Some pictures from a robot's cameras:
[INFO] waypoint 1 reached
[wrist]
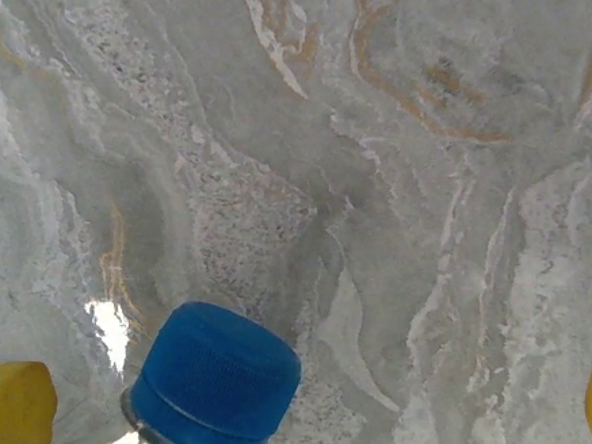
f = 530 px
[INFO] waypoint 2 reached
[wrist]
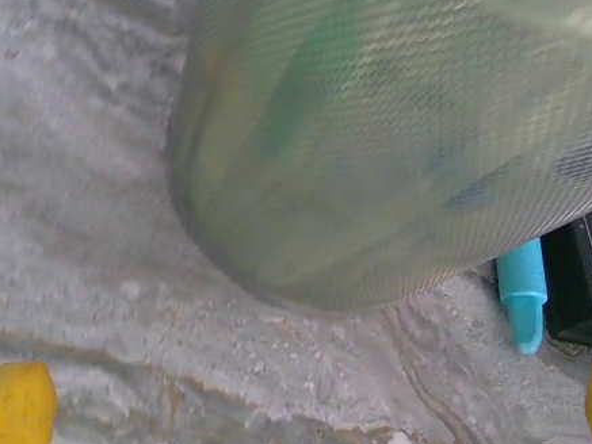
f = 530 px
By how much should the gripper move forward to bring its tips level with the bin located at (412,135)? 10.1 cm
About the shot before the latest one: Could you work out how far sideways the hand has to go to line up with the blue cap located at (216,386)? Left by 1.8 cm
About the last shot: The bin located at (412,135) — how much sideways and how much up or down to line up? Right by 3.2 cm, up by 1.1 cm
